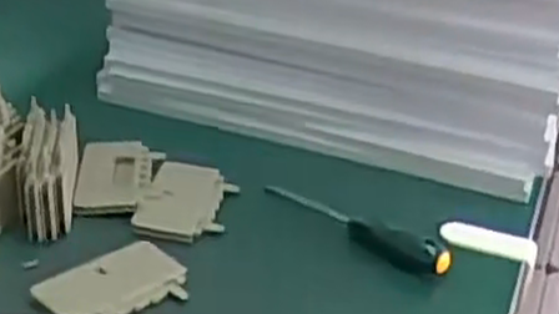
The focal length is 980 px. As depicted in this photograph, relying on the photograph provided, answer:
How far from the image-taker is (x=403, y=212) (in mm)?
672

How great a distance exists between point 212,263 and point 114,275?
76 millimetres

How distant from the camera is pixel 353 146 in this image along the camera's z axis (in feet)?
2.32

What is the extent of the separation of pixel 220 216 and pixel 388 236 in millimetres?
107

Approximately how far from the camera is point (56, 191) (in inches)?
22.95

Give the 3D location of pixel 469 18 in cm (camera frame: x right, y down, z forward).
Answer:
(12.4, -9.0, 65.9)

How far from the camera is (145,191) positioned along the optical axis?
629 mm

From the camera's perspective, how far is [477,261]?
62.3 centimetres

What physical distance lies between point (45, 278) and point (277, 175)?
0.20 meters

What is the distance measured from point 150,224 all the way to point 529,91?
266 mm

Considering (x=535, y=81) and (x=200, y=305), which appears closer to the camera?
(x=200, y=305)

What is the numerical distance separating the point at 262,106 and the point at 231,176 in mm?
62

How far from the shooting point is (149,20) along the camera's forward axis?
73.6 cm

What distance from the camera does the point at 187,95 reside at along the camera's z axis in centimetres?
73.5

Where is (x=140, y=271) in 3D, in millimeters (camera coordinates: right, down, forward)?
(-80, 66, 562)

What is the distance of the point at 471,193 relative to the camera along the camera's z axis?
2.277ft

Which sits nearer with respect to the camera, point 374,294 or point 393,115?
point 374,294

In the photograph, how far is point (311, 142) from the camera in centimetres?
71.5

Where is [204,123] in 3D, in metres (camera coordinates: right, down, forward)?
(-0.056, -0.025, 0.736)

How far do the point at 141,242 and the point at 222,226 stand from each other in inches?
2.20
